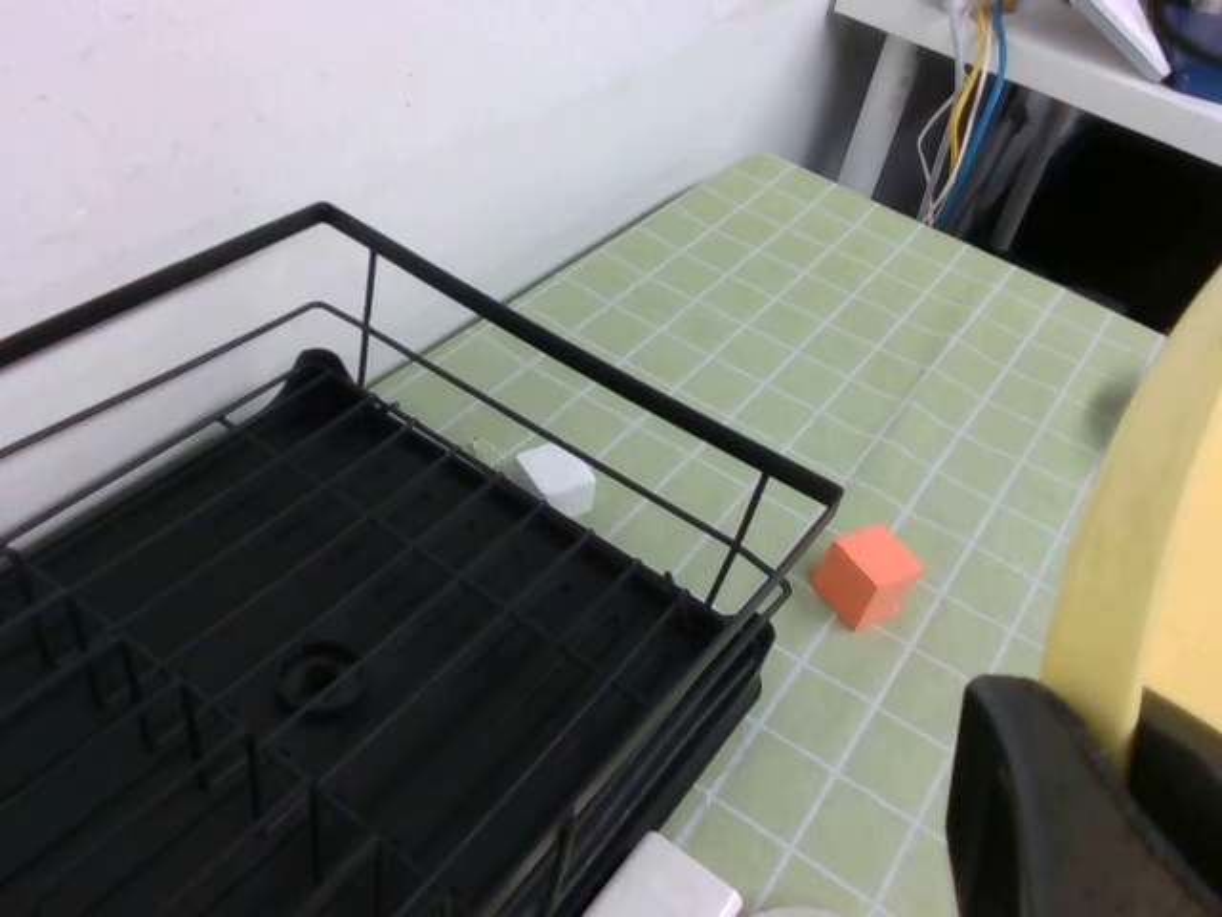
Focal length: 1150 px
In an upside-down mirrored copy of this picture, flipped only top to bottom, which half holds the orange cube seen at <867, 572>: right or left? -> right
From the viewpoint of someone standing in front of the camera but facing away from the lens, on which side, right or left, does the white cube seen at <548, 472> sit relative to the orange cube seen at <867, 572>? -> left
